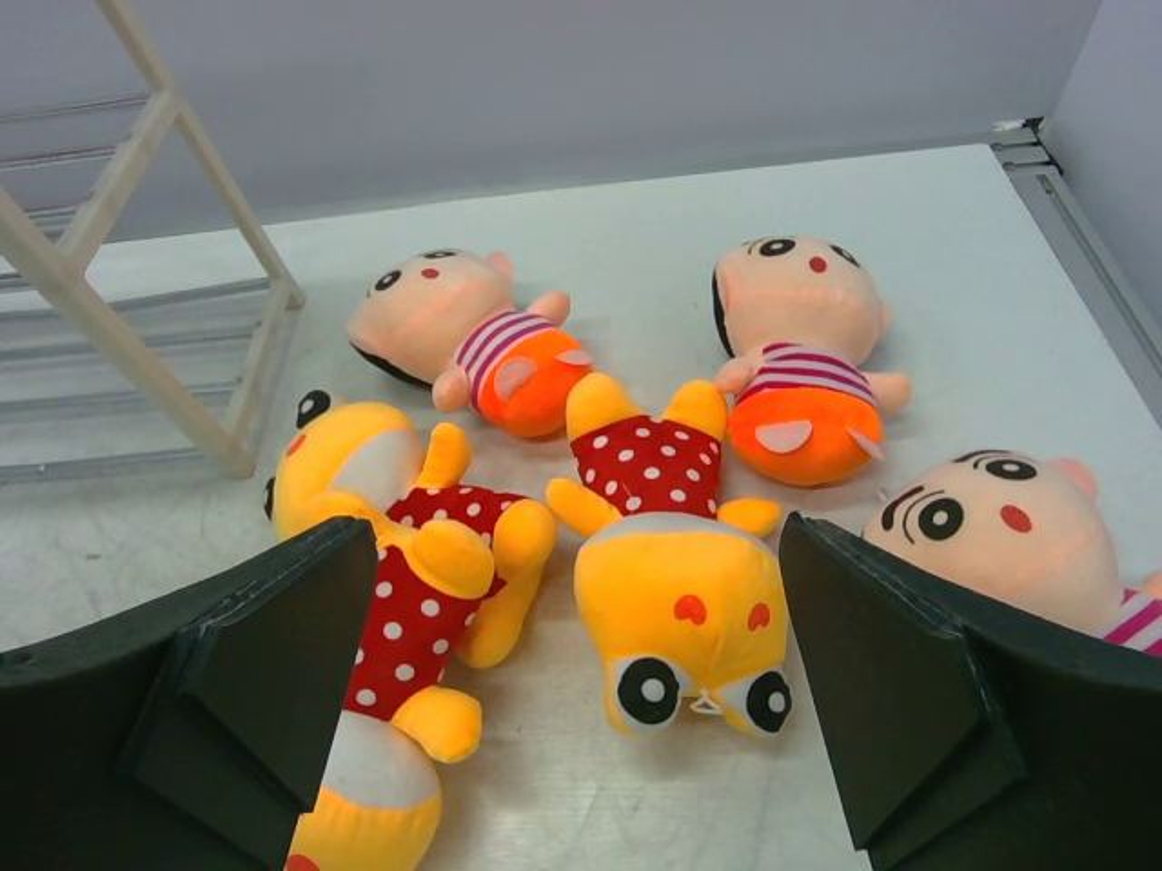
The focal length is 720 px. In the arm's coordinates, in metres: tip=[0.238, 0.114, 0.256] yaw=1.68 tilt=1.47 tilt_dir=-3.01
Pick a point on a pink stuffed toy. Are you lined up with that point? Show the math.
Pink stuffed toy: at (1006, 525)
Going straight down, the gripper lands at: (638, 733)
Error right in the picture ≈ 0.170 m
Error up in the picture ≈ 0.077 m
Picture right, in the arm's axes = (cos(yaw), sin(yaw)) = (cos(1.68), sin(1.68)) = (-0.109, 0.994)
Picture up, in the arm's axes = (-sin(yaw), cos(yaw)) = (-0.994, -0.109)
Move = error right · picture right + error up · picture up = 0.170 · (-0.109, 0.994) + 0.077 · (-0.994, -0.109) = (-0.095, 0.161) m
Goal = tip + move = (0.238, 0.114) + (-0.095, 0.161) = (0.143, 0.275) m
Distance to move = √((-0.095)² + 0.161²) = 0.187 m
Lined up (within 0.02 m)? 0.187 ≥ 0.02, so no
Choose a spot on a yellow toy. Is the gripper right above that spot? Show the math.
Yellow toy: at (676, 576)
Going straight down, the gripper lands at: (638, 733)
Error right in the picture ≈ 0.022 m
Error up in the picture ≈ 0.063 m
Picture right, in the arm's axes = (cos(yaw), sin(yaw)) = (cos(1.68), sin(1.68)) = (-0.109, 0.994)
Picture up, in the arm's axes = (-sin(yaw), cos(yaw)) = (-0.994, -0.109)
Move = error right · picture right + error up · picture up = 0.022 · (-0.109, 0.994) + 0.063 · (-0.994, -0.109) = (-0.065, 0.015) m
Goal = tip + move = (0.238, 0.114) + (-0.065, 0.015) = (0.173, 0.129) m
Distance to move = √((-0.065)² + 0.015²) = 0.067 m
Lined up (within 0.02 m)? 0.067 ≥ 0.02, so no
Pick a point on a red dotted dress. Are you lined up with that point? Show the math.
Red dotted dress: at (647, 463)
Going straight down, the gripper lands at: (638, 733)
Error right in the picture ≈ 0.011 m
Error up in the picture ≈ 0.142 m
Picture right, in the arm's axes = (cos(yaw), sin(yaw)) = (cos(1.68), sin(1.68)) = (-0.109, 0.994)
Picture up, in the arm's axes = (-sin(yaw), cos(yaw)) = (-0.994, -0.109)
Move = error right · picture right + error up · picture up = 0.011 · (-0.109, 0.994) + 0.142 · (-0.994, -0.109) = (-0.142, -0.005) m
Goal = tip + move = (0.238, 0.114) + (-0.142, -0.005) = (0.096, 0.109) m
Distance to move = √((-0.142)² + (-0.005)²) = 0.142 m
Lined up (within 0.02 m)? 0.142 ≥ 0.02, so no
